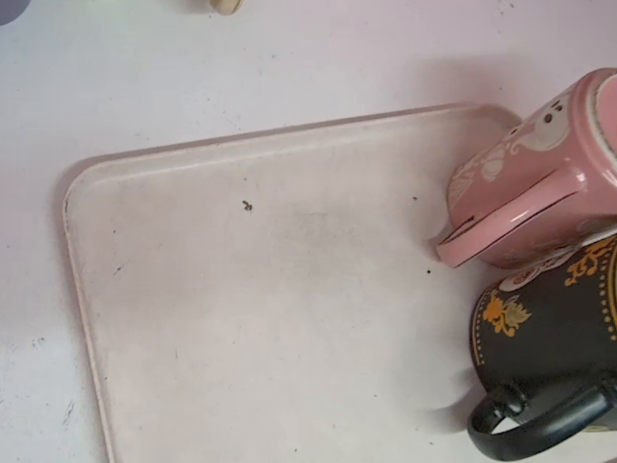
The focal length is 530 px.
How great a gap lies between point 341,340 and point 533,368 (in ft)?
0.369

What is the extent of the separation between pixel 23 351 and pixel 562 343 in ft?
1.022

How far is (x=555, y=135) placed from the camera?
14.19 inches

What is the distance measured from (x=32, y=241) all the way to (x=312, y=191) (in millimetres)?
200

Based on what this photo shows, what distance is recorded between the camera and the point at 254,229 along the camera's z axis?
370 mm

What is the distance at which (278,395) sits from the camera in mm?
338

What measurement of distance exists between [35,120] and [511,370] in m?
0.349

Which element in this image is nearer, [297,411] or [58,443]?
[58,443]

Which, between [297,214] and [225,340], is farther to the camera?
[297,214]

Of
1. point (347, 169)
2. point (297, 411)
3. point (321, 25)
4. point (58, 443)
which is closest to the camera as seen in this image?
point (58, 443)

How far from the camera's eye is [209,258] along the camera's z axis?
34.9 cm

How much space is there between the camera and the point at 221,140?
0.388 m

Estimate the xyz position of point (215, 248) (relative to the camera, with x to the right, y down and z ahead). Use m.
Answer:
(-0.064, 0.011, 0.354)

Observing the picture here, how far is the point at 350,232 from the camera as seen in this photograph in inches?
15.79

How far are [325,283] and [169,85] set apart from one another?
0.177 metres

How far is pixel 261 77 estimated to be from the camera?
1.383 feet

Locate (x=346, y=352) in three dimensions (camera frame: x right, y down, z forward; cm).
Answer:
(2.2, 7.6, 36.7)

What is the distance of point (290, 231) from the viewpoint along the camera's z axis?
0.381 m

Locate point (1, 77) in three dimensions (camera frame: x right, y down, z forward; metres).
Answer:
(-0.212, -0.101, 0.335)

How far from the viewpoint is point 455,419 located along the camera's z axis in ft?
1.258

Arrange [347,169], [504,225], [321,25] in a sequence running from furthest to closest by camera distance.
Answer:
[321,25], [347,169], [504,225]

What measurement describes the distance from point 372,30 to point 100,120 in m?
0.249

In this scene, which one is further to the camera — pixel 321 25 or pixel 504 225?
pixel 321 25
